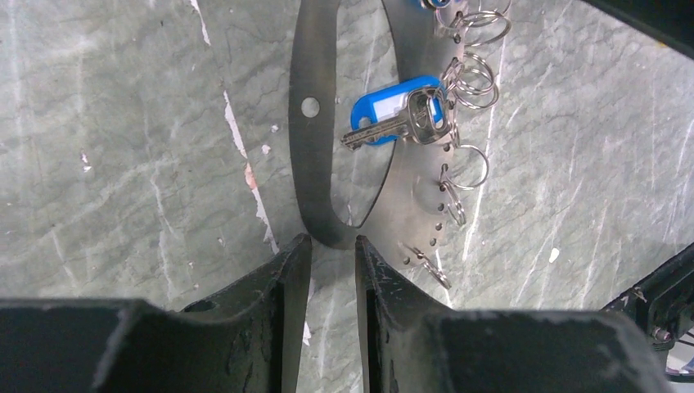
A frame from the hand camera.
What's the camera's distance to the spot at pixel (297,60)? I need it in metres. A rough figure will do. 0.14
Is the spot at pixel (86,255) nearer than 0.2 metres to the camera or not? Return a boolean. True
